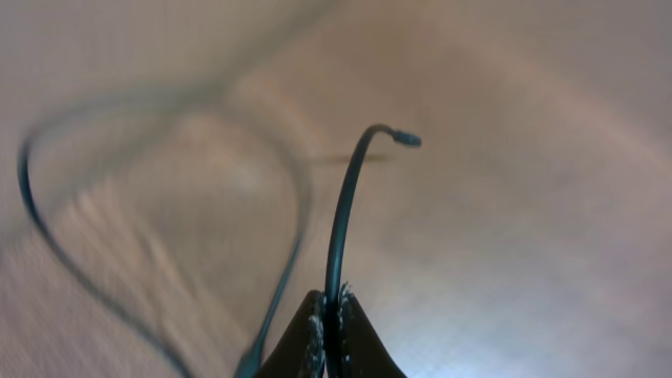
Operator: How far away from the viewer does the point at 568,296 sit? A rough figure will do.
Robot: The point at 568,296 has a depth from the camera of 27 cm.
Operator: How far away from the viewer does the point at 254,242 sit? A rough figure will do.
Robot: The point at 254,242 has a depth from the camera of 28 cm.
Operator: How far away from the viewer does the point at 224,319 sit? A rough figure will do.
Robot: The point at 224,319 has a depth from the camera of 25 cm.
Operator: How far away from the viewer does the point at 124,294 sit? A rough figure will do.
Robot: The point at 124,294 has a depth from the camera of 26 cm.
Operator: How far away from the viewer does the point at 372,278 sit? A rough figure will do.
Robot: The point at 372,278 has a depth from the camera of 27 cm.
